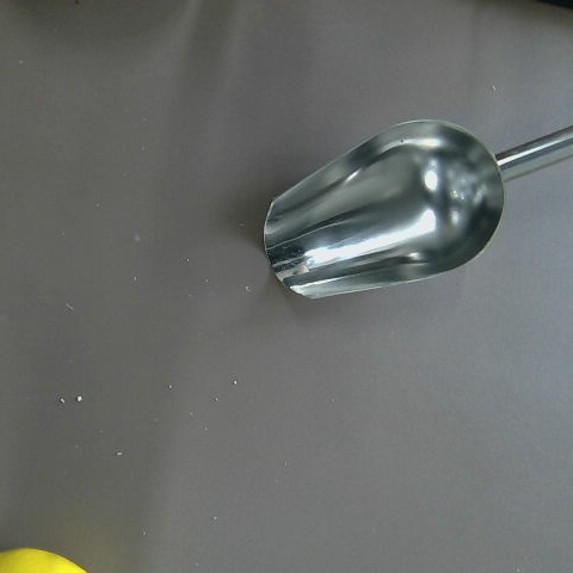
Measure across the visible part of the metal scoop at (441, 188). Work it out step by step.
True size: about 22.4 cm
Edges: (275, 272), (561, 129)
Apparent size = sqrt((561 - 275)^2 + (272 - 129)^2) = 320 px
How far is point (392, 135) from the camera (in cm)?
34.6
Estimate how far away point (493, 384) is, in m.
0.365
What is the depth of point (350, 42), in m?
0.387
